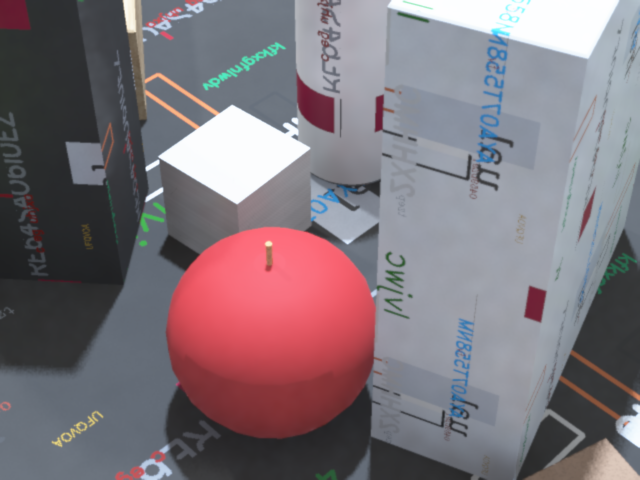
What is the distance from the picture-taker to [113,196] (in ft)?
1.779

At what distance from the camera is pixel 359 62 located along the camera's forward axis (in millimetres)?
563

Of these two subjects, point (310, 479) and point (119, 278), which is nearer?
point (310, 479)

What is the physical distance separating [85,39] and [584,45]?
0.210 m

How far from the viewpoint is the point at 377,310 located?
45.8 centimetres

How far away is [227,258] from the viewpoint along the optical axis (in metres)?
0.479

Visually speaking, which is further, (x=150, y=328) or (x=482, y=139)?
(x=150, y=328)

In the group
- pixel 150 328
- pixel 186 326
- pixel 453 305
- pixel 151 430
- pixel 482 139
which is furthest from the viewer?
pixel 150 328

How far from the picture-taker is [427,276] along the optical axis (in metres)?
0.434

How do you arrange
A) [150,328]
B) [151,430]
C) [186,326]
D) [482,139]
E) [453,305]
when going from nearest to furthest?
1. [482,139]
2. [453,305]
3. [186,326]
4. [151,430]
5. [150,328]

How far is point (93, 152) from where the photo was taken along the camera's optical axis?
0.517 m

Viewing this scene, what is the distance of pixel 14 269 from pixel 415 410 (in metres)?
0.202

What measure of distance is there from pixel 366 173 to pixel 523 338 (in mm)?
195

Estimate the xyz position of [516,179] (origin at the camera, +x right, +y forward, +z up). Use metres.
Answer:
(0.061, 0.388, 0.019)

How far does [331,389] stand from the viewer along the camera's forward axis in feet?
1.547

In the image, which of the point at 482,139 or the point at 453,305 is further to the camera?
the point at 453,305

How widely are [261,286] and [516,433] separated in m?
0.110

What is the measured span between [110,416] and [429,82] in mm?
221

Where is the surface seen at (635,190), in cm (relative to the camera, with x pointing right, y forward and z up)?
(15.5, 61.7, 2.4)

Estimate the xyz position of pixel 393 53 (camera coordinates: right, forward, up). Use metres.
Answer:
(0.022, 0.377, 0.056)

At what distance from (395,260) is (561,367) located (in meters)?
0.127

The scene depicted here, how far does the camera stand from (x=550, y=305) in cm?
43.3

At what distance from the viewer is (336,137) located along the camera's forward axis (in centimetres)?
59.5
